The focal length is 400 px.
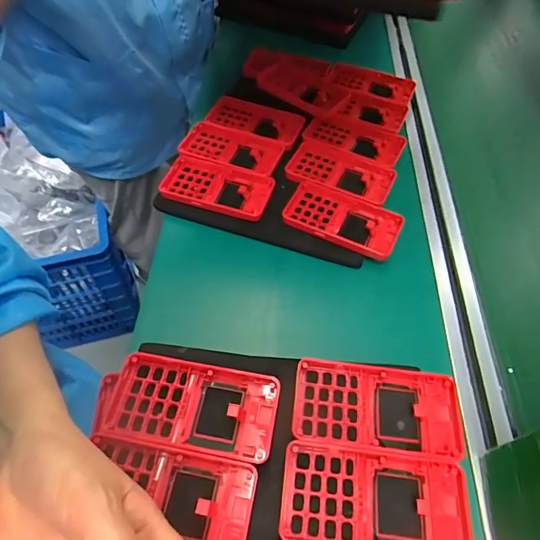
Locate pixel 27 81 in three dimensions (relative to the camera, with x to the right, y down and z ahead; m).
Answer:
(-0.330, -0.257, 0.548)

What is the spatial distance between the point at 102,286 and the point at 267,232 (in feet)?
2.166

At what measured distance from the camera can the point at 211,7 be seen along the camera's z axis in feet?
2.077

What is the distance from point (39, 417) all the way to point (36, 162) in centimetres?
113.7

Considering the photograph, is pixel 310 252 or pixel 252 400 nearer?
pixel 252 400

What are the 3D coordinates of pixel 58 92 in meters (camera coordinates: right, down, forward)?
(-0.287, -0.240, 0.545)

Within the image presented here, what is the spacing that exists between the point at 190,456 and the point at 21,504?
0.329ft

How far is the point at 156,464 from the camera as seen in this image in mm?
282

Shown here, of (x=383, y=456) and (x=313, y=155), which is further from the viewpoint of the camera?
(x=313, y=155)

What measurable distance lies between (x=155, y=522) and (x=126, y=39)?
540 millimetres

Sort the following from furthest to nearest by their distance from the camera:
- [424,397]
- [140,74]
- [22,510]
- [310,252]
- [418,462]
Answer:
[140,74]
[310,252]
[424,397]
[418,462]
[22,510]

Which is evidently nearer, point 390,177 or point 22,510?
point 22,510

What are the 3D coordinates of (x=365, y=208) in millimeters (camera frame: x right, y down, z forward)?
(109, -70, 456)

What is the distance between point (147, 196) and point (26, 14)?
0.354 m

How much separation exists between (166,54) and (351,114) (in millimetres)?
280

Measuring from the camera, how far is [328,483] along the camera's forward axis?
0.917ft

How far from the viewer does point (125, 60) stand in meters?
0.541

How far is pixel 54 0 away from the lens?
0.447m

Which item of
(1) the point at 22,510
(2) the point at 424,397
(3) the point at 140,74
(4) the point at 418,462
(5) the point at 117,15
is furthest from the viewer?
(3) the point at 140,74

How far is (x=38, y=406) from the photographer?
249 millimetres

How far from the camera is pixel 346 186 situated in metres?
0.490

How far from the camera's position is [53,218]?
110.4 cm

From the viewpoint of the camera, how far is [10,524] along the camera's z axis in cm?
21.6
